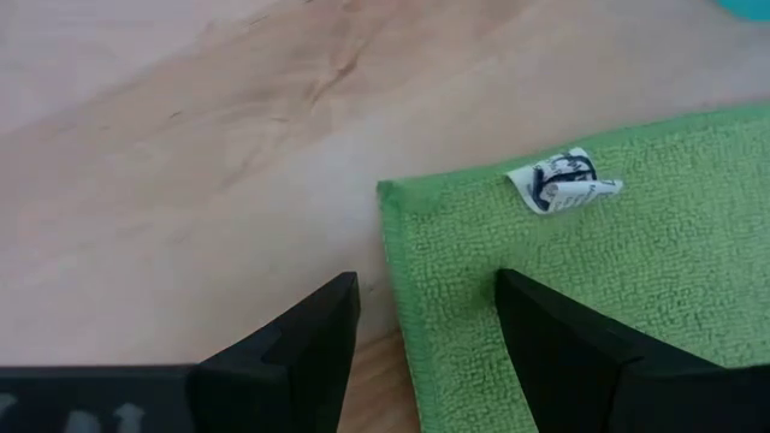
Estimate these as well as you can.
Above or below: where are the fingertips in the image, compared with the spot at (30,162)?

below

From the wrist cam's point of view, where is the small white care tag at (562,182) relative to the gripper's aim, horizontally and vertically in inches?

right 1.5, up 1.1

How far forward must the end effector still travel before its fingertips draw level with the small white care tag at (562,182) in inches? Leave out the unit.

0.3

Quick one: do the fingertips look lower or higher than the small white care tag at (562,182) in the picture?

lower

